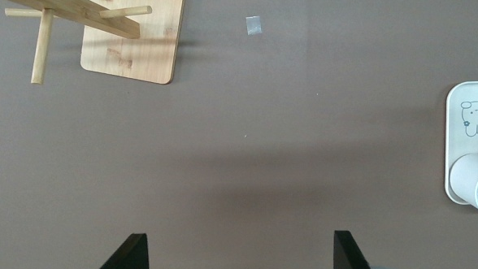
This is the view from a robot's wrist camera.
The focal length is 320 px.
in the cam frame, jaws up or down toward the horizontal peg at x=138, y=10 To face the horizontal peg at x=138, y=10 head-on, the arm should shift in its camera frame up.
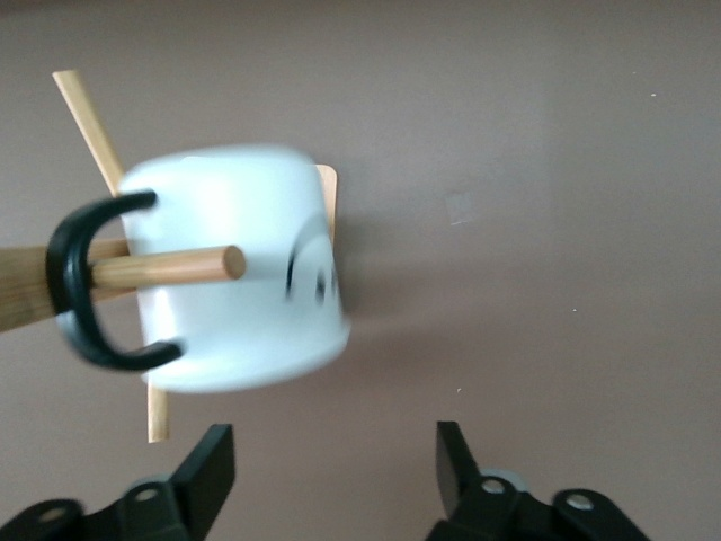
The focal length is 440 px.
in the cam frame, jaws up or down toward the black handle at x=65, y=259 To face the black handle at x=65, y=259 head-on, the arm should shift in its camera frame up.
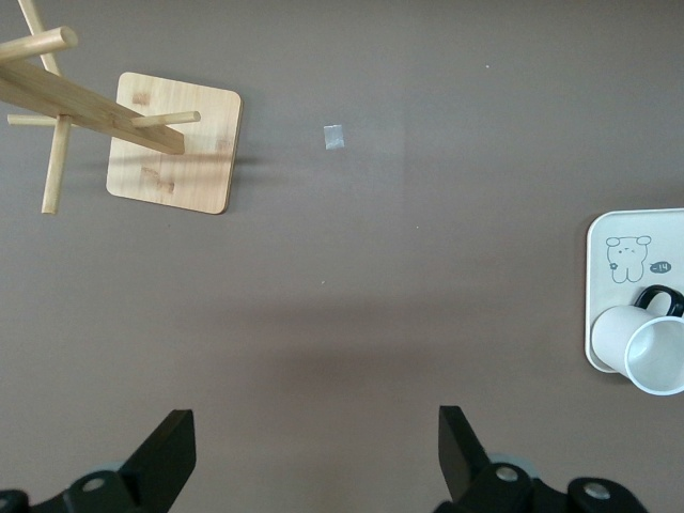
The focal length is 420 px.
in the cam frame, jaws up or down toward the horizontal peg at x=190, y=117 To face the horizontal peg at x=190, y=117 head-on, the arm should shift in its camera frame up.
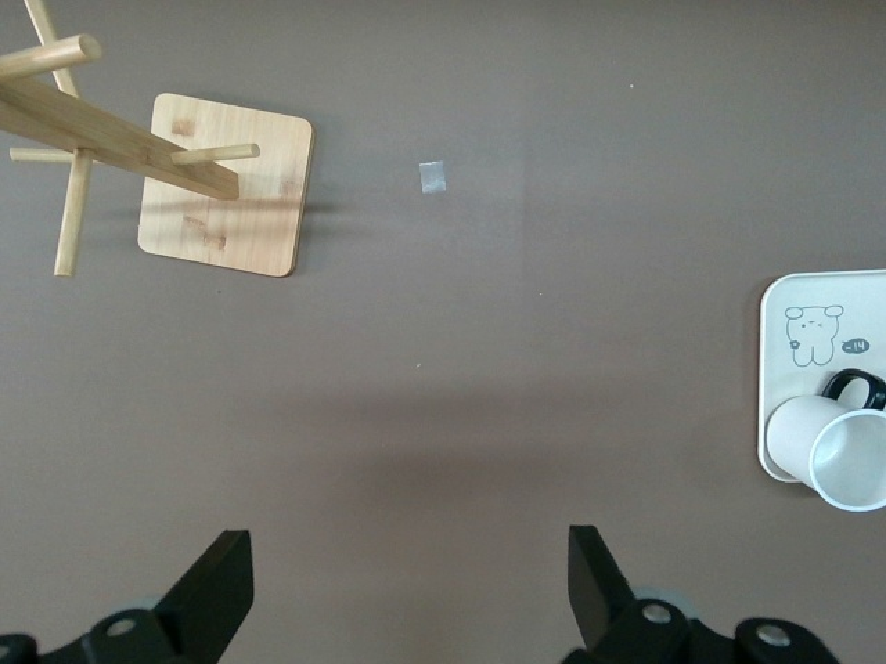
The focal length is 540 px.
in the cam frame, jaws up or down toward the horizontal peg at x=186, y=158 To face the horizontal peg at x=186, y=158 head-on, the arm should shift in its camera frame up.
